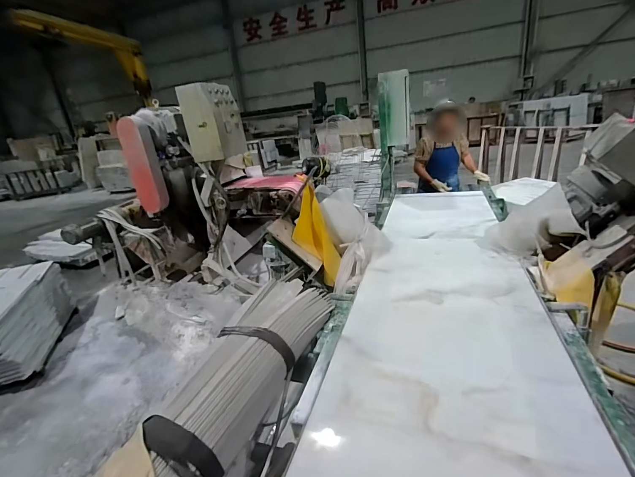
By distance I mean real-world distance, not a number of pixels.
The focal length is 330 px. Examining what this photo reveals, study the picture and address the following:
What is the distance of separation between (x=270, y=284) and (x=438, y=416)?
0.852 metres

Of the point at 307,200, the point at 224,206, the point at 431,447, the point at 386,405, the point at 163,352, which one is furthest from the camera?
the point at 224,206

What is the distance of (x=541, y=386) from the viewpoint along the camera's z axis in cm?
77.2

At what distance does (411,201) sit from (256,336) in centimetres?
152.0

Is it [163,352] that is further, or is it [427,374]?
[163,352]

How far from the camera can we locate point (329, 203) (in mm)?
1535

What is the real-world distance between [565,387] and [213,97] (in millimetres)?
2460

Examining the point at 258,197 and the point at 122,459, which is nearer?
the point at 122,459

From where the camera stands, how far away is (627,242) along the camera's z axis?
1.073 m

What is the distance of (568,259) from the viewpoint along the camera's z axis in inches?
47.88

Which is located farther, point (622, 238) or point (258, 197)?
point (258, 197)

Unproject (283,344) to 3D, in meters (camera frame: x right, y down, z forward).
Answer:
(-0.114, 0.351, 1.093)

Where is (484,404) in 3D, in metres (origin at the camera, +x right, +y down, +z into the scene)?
(0.378, 0.377, 0.750)

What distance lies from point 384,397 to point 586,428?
40.6cm

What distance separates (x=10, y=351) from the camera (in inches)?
76.66

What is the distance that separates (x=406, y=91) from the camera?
7.518ft

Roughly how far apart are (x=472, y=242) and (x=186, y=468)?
140.0 cm

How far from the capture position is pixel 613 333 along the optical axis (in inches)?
82.72

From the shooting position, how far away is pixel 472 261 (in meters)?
1.397

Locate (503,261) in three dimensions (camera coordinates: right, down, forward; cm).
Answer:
(76.5, 9.4, 135.6)

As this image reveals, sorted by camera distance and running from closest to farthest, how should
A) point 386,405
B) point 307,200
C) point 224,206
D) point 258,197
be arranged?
point 386,405 → point 307,200 → point 224,206 → point 258,197

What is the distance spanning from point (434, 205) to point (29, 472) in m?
2.513

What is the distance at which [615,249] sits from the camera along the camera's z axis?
1093 millimetres
